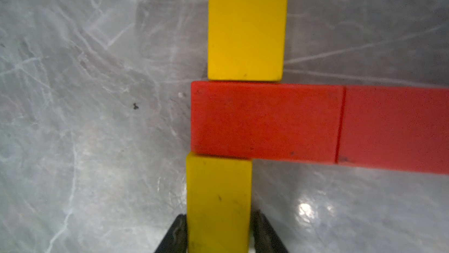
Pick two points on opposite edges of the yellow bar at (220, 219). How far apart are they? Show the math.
Actual size ≈ 2.9 cm
Endpoints: (187, 219), (250, 219)
Size in the image = 250 − 187 = 63 px
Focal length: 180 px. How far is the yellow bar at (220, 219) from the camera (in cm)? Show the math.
Depth = focal length × actual size / size in the image = 180 × 2.9 / 63 = 8.3 cm
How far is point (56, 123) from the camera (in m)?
0.105
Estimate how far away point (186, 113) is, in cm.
9.2
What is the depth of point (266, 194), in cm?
9.2
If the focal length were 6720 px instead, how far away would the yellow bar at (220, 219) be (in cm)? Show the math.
Depth = focal length × actual size / size in the image = 6720 × 2.9 / 63 = 309.3 cm
